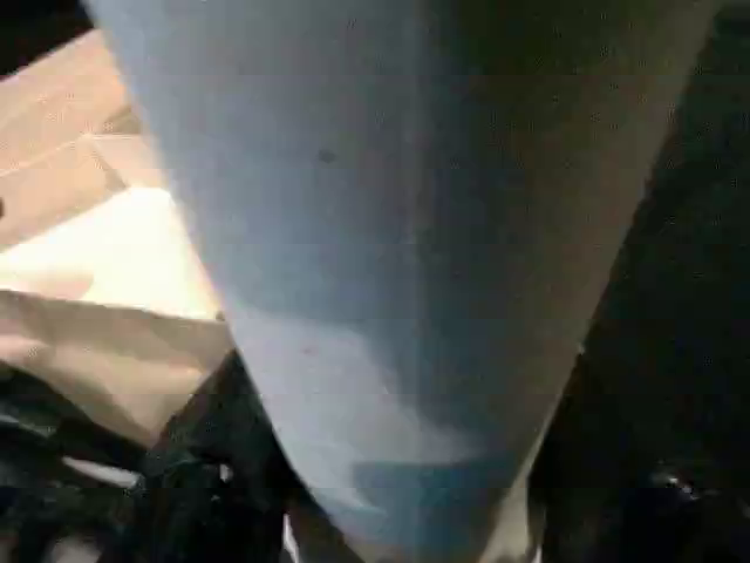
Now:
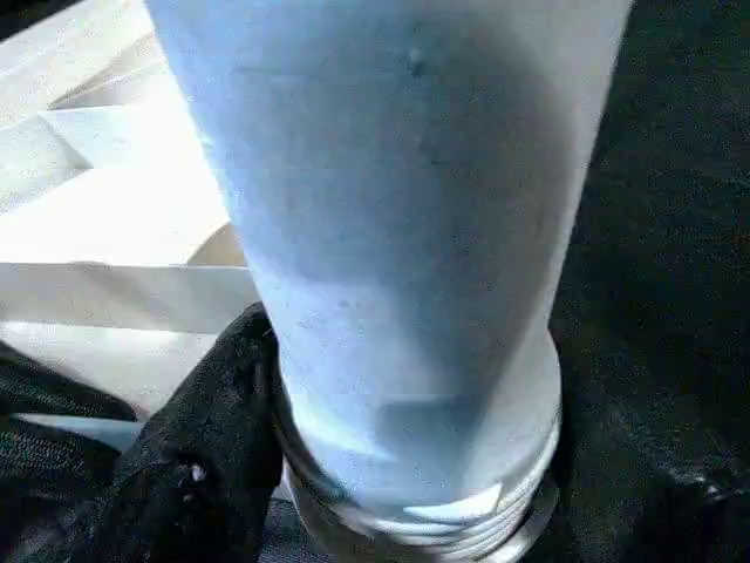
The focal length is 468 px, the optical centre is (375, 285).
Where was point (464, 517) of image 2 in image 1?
out of view
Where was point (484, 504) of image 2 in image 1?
out of view
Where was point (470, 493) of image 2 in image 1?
out of view
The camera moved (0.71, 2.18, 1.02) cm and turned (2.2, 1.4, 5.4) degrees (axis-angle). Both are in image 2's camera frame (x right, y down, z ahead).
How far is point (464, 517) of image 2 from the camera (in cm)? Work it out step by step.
In image 1: out of view, so can't triangulate
Estimated depth: about 7.5 cm
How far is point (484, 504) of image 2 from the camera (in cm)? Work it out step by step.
In image 1: out of view, so can't triangulate
Estimated depth: about 7.4 cm
